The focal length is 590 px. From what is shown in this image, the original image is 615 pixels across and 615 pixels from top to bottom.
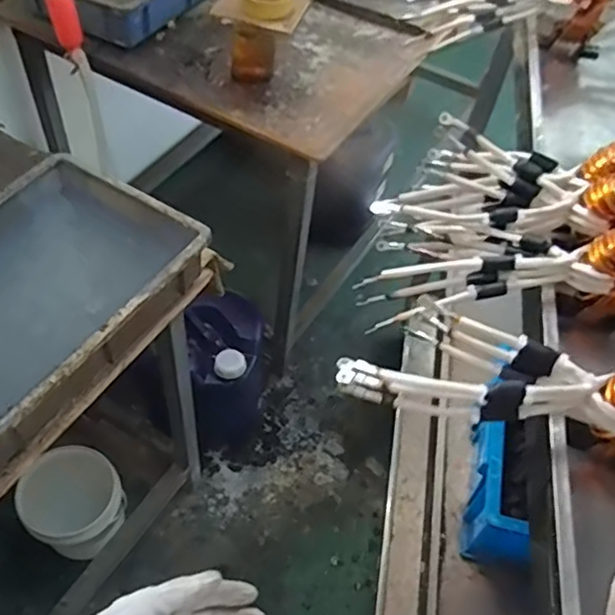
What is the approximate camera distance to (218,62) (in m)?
1.32

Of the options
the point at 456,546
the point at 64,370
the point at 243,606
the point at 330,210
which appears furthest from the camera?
the point at 330,210

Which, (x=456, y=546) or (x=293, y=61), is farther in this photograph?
(x=293, y=61)

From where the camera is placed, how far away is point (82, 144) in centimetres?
161.0

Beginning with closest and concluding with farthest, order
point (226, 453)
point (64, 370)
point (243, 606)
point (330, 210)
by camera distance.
point (243, 606) → point (64, 370) → point (226, 453) → point (330, 210)

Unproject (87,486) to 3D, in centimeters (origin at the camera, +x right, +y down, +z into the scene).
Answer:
(-49.2, 40.0, 122.1)

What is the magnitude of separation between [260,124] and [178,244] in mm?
447

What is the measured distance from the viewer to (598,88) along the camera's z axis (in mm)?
1144

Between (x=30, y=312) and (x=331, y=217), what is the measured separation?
1.49m

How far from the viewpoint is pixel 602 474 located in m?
0.58

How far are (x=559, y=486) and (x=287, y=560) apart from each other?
107.4cm

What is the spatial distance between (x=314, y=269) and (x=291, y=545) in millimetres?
1038

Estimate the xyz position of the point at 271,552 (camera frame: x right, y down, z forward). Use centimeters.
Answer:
(-9.4, 63.6, 142.3)

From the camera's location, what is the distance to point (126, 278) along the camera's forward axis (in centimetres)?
78.9

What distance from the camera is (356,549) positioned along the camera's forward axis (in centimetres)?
147.5

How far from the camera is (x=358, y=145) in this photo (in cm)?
203.3

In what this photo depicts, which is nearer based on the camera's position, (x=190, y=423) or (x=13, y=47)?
(x=190, y=423)

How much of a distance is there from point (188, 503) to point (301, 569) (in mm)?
337

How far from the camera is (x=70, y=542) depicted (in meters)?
1.18

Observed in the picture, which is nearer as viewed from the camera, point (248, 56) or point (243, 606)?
point (243, 606)

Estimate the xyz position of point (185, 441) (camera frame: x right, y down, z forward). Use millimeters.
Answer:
(-276, 305, 1267)

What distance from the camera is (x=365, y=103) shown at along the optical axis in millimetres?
1284

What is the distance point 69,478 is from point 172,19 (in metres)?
1.03
